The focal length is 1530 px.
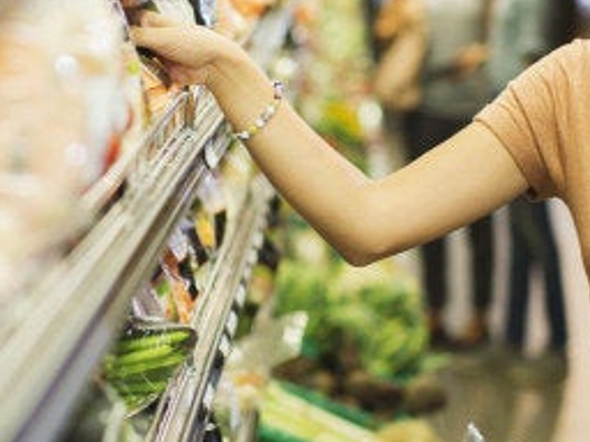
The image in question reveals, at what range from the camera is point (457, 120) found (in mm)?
6445

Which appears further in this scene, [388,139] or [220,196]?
[388,139]

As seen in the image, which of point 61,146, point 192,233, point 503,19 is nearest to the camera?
point 61,146

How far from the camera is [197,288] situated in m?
2.62

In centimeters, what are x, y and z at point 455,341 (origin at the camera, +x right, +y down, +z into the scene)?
(68, 52, 652)

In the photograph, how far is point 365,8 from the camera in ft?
40.7

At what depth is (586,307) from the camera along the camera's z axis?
7.29 meters

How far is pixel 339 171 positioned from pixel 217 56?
0.90ft

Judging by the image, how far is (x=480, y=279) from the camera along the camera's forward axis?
6604 mm

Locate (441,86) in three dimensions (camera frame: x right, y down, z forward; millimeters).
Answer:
(619, -571, 6466)

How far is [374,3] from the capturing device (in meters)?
12.4

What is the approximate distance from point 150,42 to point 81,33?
0.70 meters

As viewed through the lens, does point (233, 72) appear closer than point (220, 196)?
Yes

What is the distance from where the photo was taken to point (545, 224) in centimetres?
624

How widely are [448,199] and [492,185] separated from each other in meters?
0.08

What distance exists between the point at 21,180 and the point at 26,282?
8 centimetres

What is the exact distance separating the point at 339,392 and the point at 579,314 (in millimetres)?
2461

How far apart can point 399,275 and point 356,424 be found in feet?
8.27

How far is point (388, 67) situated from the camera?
6.84 metres

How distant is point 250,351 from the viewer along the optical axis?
372 cm

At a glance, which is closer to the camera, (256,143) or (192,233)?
(256,143)

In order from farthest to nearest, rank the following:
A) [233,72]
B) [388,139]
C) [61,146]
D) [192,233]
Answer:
[388,139], [192,233], [233,72], [61,146]

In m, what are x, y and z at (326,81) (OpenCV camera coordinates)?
(0.18, -0.81, 8.87)
